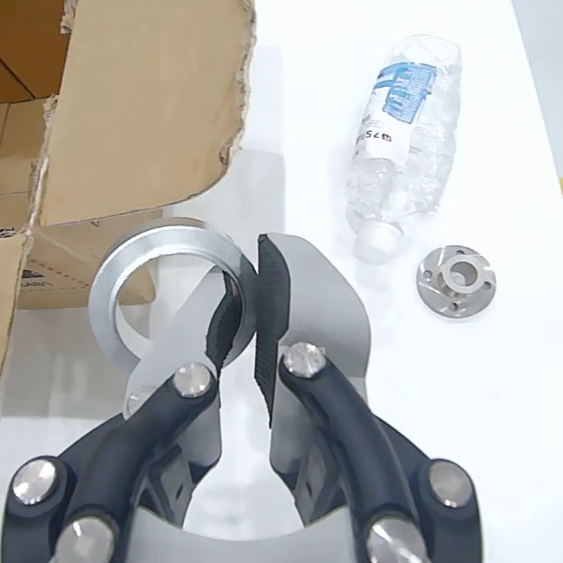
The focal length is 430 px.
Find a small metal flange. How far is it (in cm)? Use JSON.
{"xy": [454, 282], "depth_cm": 30.9}
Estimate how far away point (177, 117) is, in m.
0.186
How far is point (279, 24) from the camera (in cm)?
43.1
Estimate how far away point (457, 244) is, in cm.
33.4
